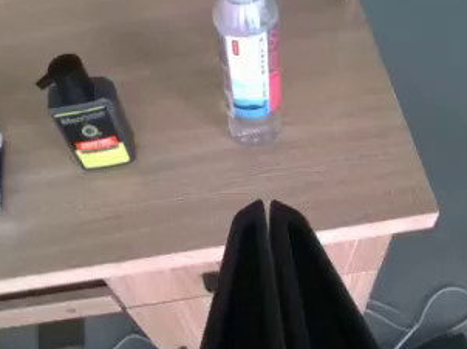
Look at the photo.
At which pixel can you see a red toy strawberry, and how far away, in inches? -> No red toy strawberry visible
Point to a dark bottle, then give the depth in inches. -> (88, 119), 19.2in
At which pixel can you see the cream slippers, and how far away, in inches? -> No cream slippers visible
